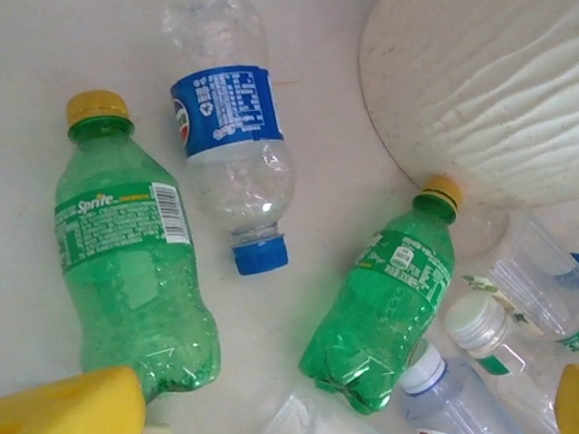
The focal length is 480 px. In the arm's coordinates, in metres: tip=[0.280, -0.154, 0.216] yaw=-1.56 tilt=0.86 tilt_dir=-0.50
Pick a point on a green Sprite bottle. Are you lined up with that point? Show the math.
Green Sprite bottle: pixel (382, 299)
Spot straight below the gripper: (196, 368)
Offset right in the image ≈ 0.102 m
Offset up in the image ≈ 0.034 m
Image right, in the arm's axes = (cos(yaw), sin(yaw)) = (cos(-1.56), sin(-1.56)) = (0.011, -1.000)
Image up, in the arm's axes = (-sin(yaw), cos(yaw)) = (1.000, 0.011)
Move = offset right · image right + offset up · image up = 0.102 · (0.011, -1.000) + 0.034 · (1.000, 0.011) = (0.035, -0.102) m
New position = tip + move = (0.280, -0.154) + (0.035, -0.102) = (0.315, -0.256) m
Length of the move = √(0.035² + (-0.102)²) = 0.108 m
Lined up (within 0.02 m)? 0.108 ≥ 0.02, so no
